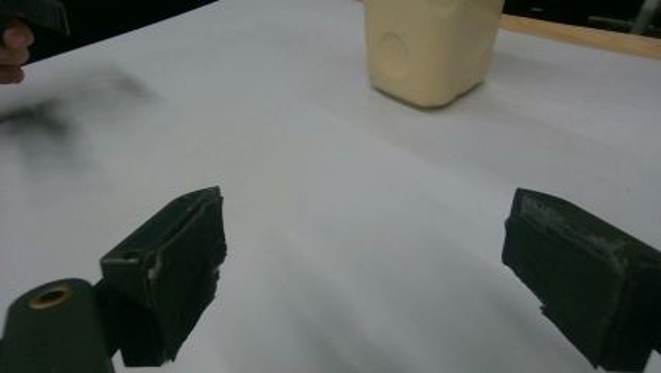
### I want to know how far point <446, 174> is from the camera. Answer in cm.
21.7cm

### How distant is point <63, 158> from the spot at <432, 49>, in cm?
30.9cm

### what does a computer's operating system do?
it manages the hardware and lets other programs run on the computer.

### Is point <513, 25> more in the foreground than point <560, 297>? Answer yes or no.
no

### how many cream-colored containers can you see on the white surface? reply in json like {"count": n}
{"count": 1}

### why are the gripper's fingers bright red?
they aren't red, they're dark, almost black

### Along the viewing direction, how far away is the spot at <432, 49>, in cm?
22.9cm

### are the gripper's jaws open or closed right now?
open

